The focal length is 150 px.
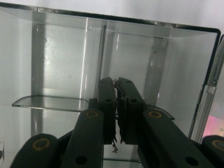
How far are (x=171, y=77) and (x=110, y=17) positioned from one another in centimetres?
8.3

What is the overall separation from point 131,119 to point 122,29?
7.2 cm

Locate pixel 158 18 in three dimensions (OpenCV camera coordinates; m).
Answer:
(0.036, -0.052, 0.123)

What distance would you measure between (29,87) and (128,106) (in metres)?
0.091

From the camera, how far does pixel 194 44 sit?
0.431 feet

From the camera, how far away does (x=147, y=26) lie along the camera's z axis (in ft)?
0.271

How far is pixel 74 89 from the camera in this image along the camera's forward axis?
5.01 inches

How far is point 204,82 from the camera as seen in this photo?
90 millimetres

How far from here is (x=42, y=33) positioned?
0.114m

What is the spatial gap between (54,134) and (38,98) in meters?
0.037

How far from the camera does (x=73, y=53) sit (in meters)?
0.121

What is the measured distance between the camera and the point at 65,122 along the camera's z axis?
0.134 m

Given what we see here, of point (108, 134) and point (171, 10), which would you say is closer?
point (108, 134)

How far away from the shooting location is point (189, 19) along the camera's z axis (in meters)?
0.126

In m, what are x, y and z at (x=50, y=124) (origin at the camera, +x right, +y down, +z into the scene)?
(-0.056, 0.036, 0.132)

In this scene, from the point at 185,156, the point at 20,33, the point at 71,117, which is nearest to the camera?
the point at 185,156

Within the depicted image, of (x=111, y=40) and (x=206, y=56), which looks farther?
(x=111, y=40)
